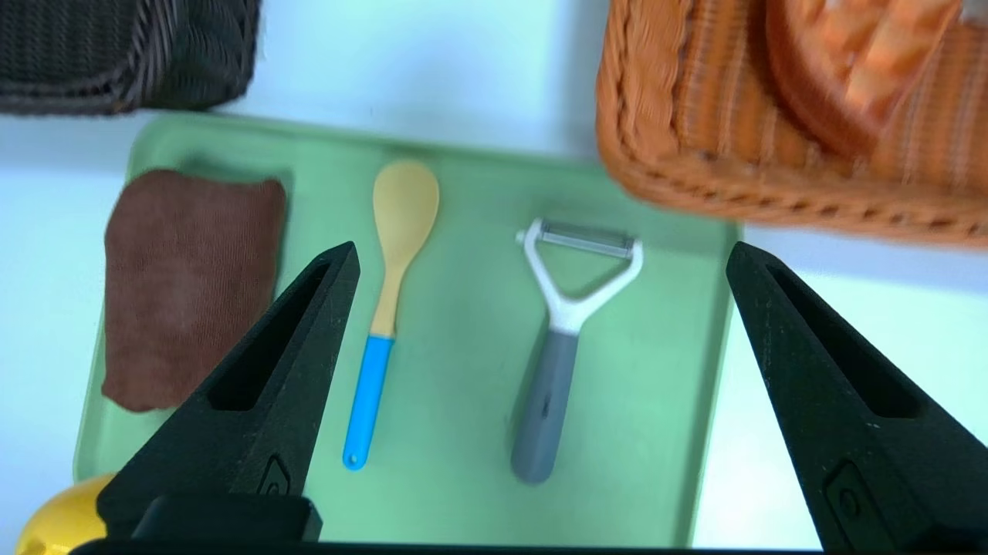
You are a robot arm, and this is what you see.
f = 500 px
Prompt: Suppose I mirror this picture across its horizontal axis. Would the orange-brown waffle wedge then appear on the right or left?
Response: Right

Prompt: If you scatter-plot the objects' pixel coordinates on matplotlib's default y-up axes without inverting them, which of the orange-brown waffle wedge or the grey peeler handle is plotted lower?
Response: The orange-brown waffle wedge

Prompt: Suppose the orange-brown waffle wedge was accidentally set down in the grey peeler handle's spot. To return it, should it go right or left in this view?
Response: Right

